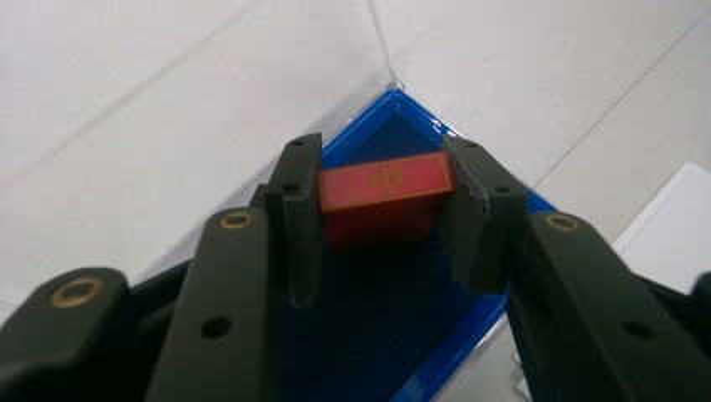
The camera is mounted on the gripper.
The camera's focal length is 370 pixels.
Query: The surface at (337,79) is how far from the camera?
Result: 0.165 meters.
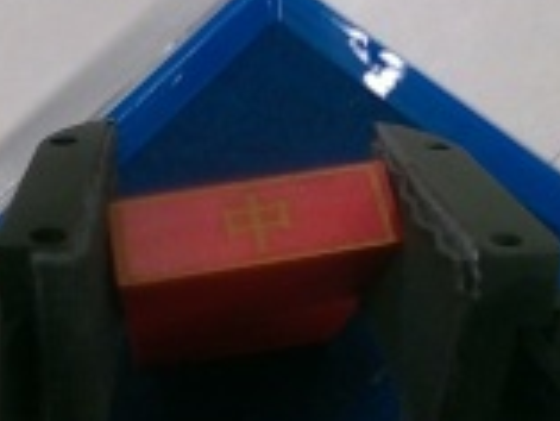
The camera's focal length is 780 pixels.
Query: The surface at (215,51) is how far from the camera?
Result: 0.144 meters.
